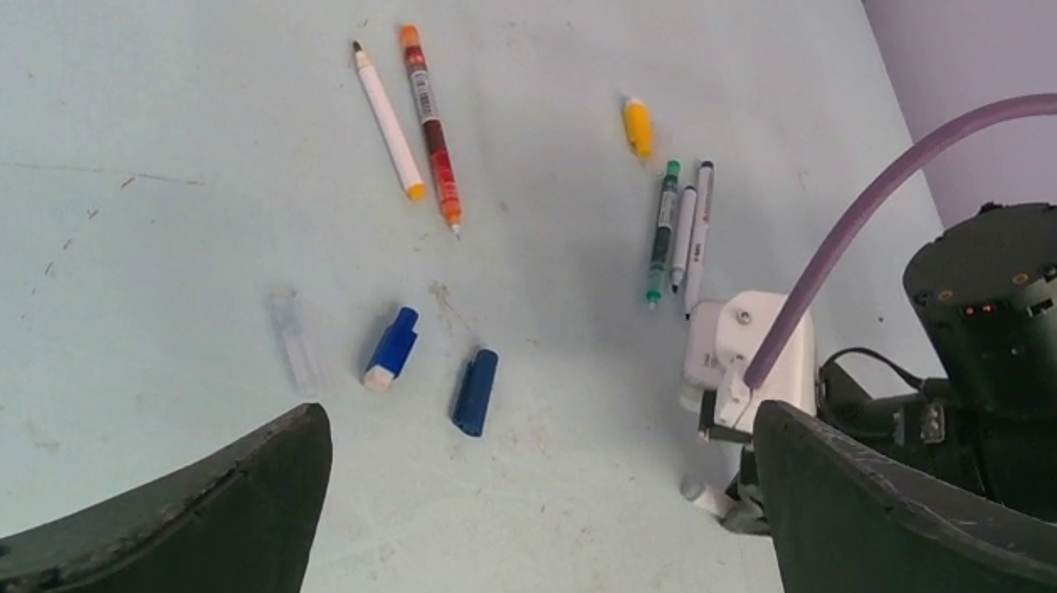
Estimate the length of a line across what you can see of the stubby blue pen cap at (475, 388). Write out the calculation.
Actual size ~ 4.1 cm
Edge pixels: (465, 433), (485, 349)
Size in pixels = sqrt((485 - 465)**2 + (433 - 349)**2) = 86 px
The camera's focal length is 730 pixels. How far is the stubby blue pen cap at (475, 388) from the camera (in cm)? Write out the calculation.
Distance = focal length * actual size / size in pixels = 730 * 4.1 / 86 = 34.8 cm
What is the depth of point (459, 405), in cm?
33.1
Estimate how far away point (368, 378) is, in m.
0.308
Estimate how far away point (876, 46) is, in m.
0.798
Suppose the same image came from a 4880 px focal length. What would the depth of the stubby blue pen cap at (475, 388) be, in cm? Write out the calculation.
Distance = focal length * actual size / size in pixels = 4880 * 4.1 / 86 = 232.7 cm
